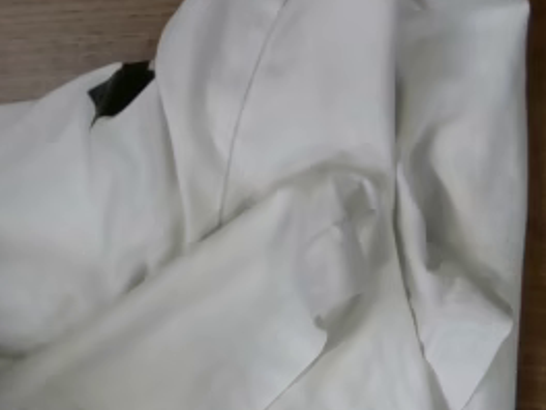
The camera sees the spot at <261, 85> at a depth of 223 millimetres.
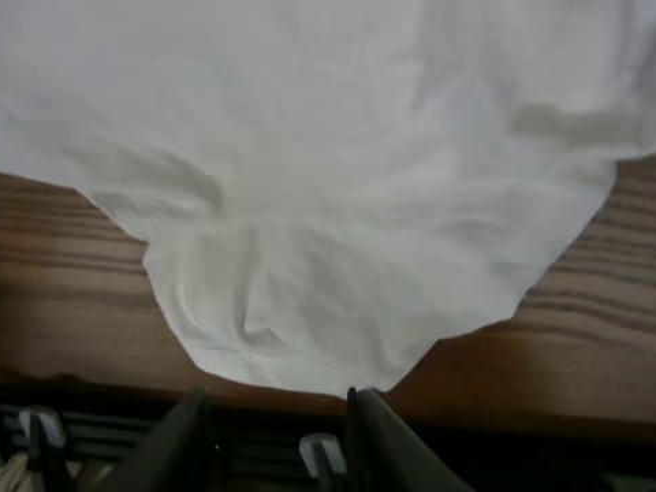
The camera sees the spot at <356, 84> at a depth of 203 millimetres.
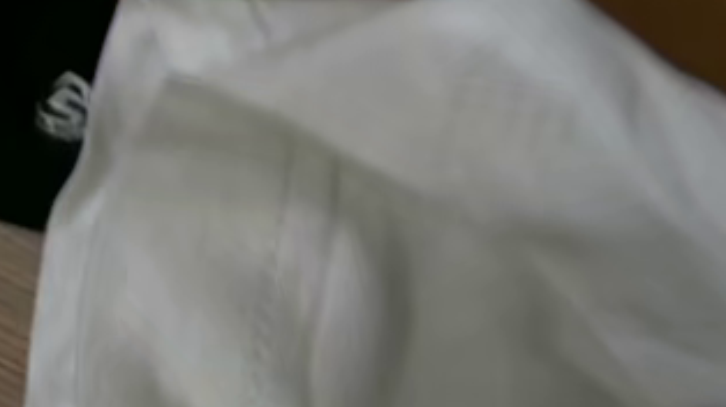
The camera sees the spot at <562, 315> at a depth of 187 millimetres.
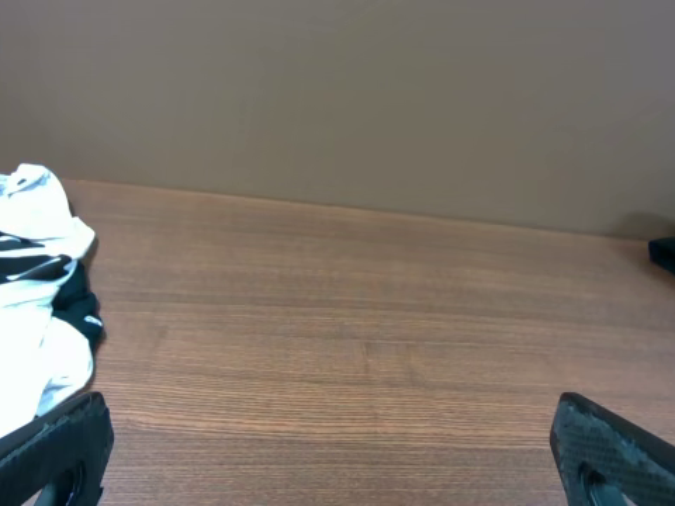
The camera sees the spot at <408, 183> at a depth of 619 millimetres.
